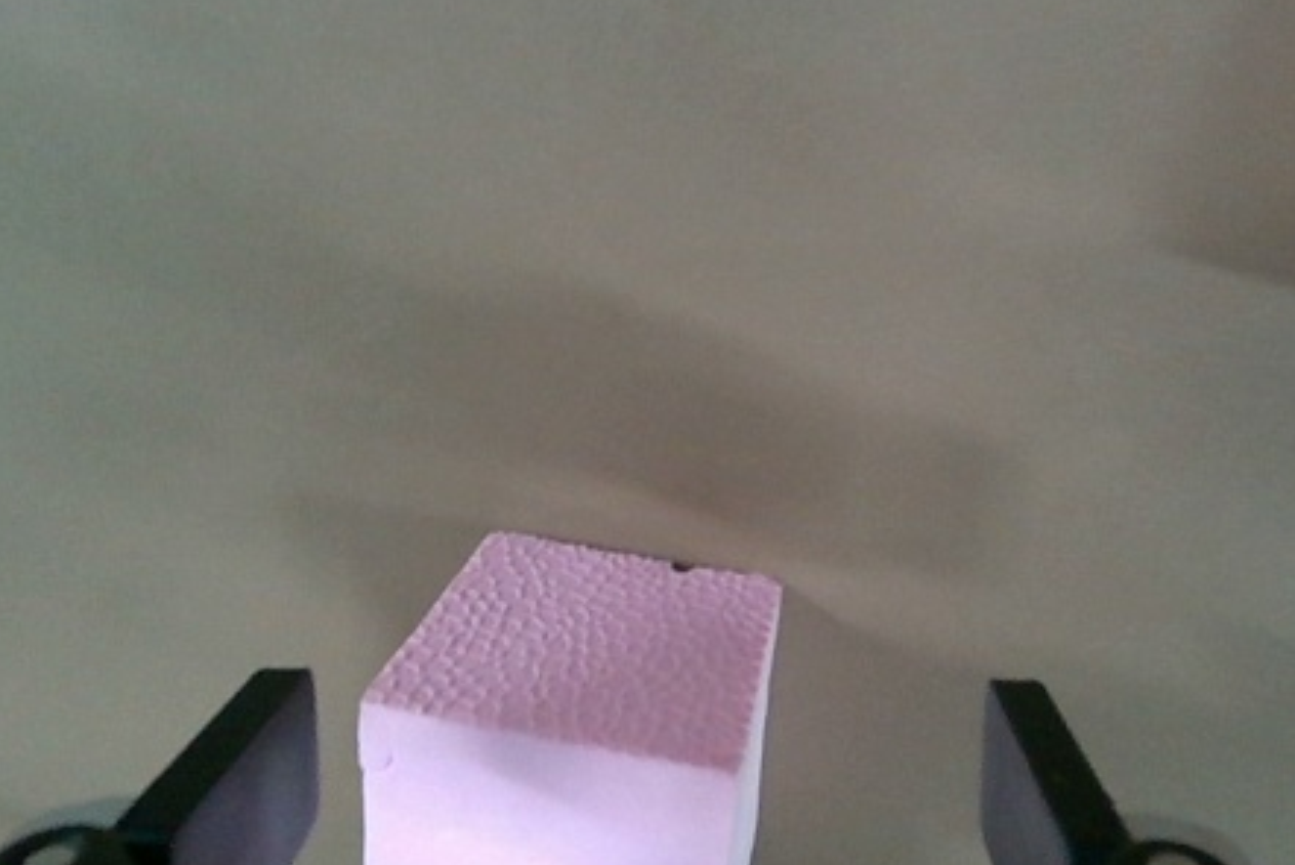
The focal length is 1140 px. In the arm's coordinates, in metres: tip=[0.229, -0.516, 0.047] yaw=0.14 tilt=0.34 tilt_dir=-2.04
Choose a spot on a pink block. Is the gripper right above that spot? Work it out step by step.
Pink block: pixel (561, 725)
Where the gripper would land: (654, 730)
Offset right in the image ≈ -0.014 m
Offset up in the image ≈ -0.002 m
Image right, in the arm's axes = (cos(yaw), sin(yaw)) = (cos(0.14), sin(0.14)) = (0.990, 0.140)
Image up, in the arm's axes = (-sin(yaw), cos(yaw)) = (-0.140, 0.990)
Move = offset right × image right + offset up × image up = -0.014 × (0.990, 0.140) + (-0.002) × (-0.140, 0.990) = (-0.014, -0.004) m
Goal = tip + move = (0.229, -0.516) + (-0.014, -0.004) = (0.215, -0.520) m
Distance to move = √((-0.014)² + (-0.004)²) = 0.015 m
Lined up (within 0.02 m)? 0.015 < 0.02, so yes
